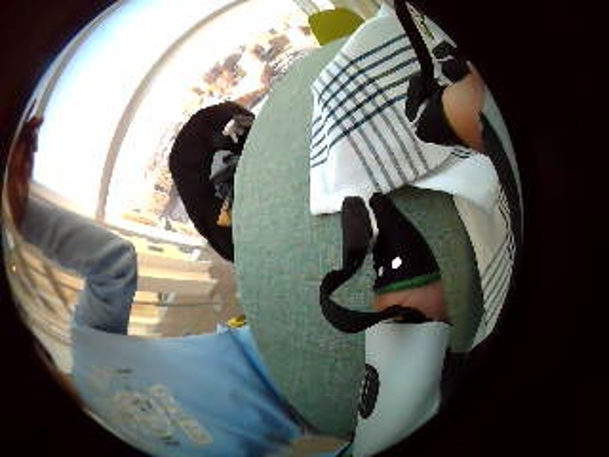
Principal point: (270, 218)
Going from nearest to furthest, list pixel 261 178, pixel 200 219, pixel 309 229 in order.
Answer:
pixel 309 229, pixel 261 178, pixel 200 219

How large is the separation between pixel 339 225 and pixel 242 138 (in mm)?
431

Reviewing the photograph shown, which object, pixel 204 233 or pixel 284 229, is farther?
pixel 204 233

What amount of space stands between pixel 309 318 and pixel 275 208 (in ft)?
0.454

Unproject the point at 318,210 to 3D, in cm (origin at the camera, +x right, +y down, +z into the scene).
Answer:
(5.1, -0.9, 15.1)

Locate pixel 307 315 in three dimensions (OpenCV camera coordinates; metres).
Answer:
(0.038, 0.098, 0.130)

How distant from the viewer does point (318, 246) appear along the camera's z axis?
0.145m

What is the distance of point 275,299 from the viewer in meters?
0.159

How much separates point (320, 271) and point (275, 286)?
0.194ft

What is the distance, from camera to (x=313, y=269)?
0.466 feet

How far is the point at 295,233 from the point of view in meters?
0.166

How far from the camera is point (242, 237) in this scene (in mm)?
227

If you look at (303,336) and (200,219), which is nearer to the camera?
(303,336)

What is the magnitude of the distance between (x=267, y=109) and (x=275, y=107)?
0.090ft

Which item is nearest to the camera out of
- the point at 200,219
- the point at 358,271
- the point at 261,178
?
the point at 358,271

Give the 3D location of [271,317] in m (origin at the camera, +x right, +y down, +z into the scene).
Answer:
(0.001, 0.117, 0.154)

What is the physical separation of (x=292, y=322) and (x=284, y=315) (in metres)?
0.012

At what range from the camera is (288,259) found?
0.538 feet

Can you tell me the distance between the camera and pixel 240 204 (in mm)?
252

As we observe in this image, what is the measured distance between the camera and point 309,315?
0.129 meters

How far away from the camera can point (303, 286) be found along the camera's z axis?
0.143 metres

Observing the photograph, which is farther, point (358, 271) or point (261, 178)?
point (261, 178)

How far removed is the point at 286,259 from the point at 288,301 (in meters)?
0.047
